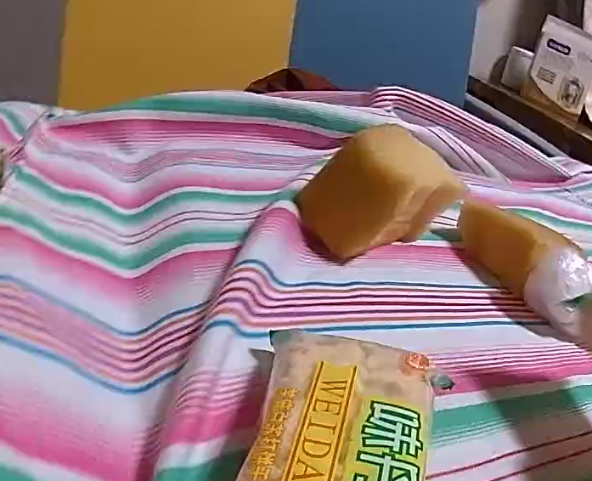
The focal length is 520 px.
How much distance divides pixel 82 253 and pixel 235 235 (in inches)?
2.77

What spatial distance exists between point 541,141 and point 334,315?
79.7 cm

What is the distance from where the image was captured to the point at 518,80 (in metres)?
1.242

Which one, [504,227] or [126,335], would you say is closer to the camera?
[126,335]

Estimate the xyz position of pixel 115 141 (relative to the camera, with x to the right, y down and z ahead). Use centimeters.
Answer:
(-12.1, -7.4, 34.3)

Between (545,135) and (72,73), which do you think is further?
(545,135)

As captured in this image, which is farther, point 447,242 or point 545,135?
point 545,135

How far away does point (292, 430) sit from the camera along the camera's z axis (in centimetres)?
11.5

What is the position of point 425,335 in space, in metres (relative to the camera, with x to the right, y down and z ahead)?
(0.053, 0.037, 0.208)

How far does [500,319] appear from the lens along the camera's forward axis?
24.1 cm

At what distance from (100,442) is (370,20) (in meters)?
0.914

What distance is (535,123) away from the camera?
106.5 cm

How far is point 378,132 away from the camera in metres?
0.249

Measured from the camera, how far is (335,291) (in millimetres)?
217

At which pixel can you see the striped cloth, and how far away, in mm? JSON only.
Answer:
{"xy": [34, 423], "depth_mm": 120}

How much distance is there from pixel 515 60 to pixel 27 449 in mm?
1421

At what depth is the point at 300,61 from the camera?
88.0 centimetres

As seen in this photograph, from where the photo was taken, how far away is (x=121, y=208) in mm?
272
